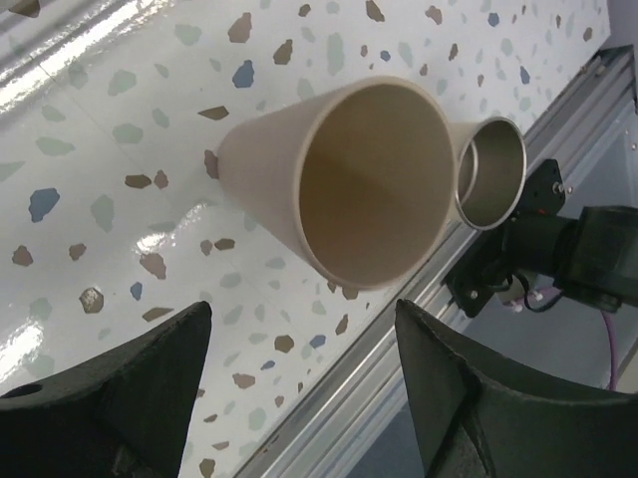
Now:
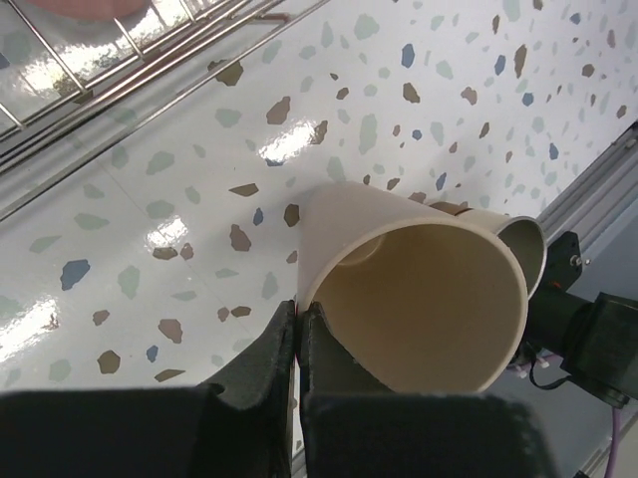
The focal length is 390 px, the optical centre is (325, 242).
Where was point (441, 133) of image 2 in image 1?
[409, 55]
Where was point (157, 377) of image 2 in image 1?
[144, 317]
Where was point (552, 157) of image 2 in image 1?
[524, 82]
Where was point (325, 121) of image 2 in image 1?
[290, 40]
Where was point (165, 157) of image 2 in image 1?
[127, 77]
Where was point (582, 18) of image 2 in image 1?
out of view
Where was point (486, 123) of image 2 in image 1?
[454, 45]
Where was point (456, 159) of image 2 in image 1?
[427, 82]
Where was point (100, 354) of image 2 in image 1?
[81, 291]
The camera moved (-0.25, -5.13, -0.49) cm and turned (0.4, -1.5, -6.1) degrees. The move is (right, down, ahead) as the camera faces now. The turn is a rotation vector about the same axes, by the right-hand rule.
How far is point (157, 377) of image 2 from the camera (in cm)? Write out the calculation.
In image 1: (144, 317)
Lens distortion: small
Without the rotation = (144, 317) rotated by (-0.4, 1.5, 6.1) degrees = (149, 300)
Shift in y = 300 - 377 = -77 px
Pixels from centre = 300 - 242 = 58 px
Depth = (focal length · move down - pixels from centre · move ahead) / shift = (390 · (-5.13) - 58 · (-0.49)) / (-77) = (-2000.7 - (-28.42)) / (-77) = -1972.28 / (-77) = 25.6 cm
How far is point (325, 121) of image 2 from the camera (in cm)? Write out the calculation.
In image 1: (290, 40)
Lens distortion: small
Without the rotation = (290, 40) rotated by (-0.4, 1.5, 6.1) degrees = (322, 42)
Shift in y = 42 - 121 = -79 px
Pixels from centre = 42 - 242 = -200 px
Depth = (focal length · move down - pixels from centre · move ahead) / shift = (390 · (-5.13) - (-200) · (-0.49)) / (-79) = (-2000.7 - 98) / (-79) = -2098.7 / (-79) = 26.6 cm
